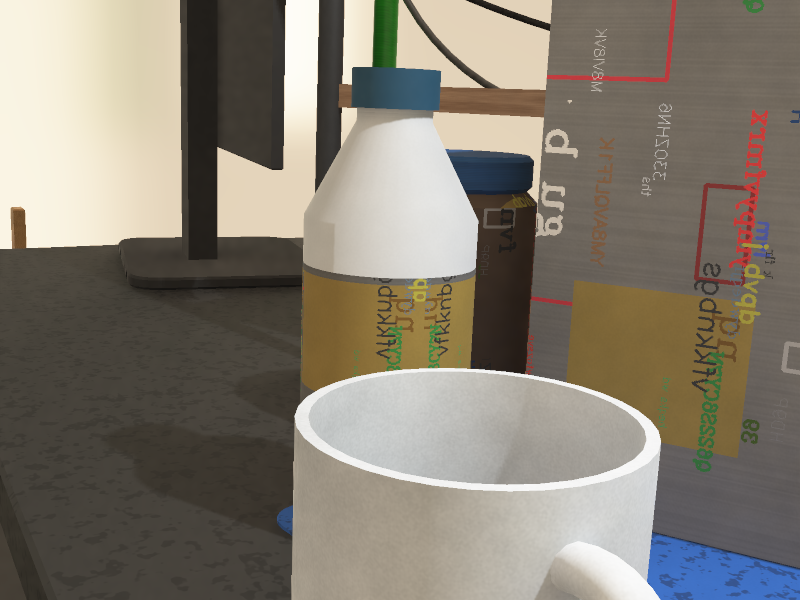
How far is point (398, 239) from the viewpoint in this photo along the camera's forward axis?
301 millimetres

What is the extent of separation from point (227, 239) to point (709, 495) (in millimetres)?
694

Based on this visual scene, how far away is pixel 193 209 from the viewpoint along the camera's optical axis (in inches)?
32.47

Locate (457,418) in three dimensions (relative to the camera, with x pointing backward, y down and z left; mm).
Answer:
(-251, 31, -15)

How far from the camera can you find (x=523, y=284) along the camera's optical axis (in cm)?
40.1

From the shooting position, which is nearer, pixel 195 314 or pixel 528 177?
pixel 528 177

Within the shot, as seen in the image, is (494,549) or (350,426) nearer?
(494,549)

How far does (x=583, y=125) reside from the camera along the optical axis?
338 mm

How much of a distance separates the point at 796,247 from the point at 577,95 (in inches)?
3.59

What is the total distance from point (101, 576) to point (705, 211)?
23.4cm

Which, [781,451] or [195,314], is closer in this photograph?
[781,451]

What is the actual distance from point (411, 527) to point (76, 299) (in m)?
0.583

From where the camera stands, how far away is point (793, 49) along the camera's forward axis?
0.302m

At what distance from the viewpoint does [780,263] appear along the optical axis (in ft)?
1.030

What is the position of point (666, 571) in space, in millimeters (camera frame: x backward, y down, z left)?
(-323, 92, -91)

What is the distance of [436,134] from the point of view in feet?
1.046

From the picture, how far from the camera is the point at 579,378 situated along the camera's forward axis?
35.5 centimetres

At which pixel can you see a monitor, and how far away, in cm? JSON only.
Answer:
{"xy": [236, 122], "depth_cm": 72.8}
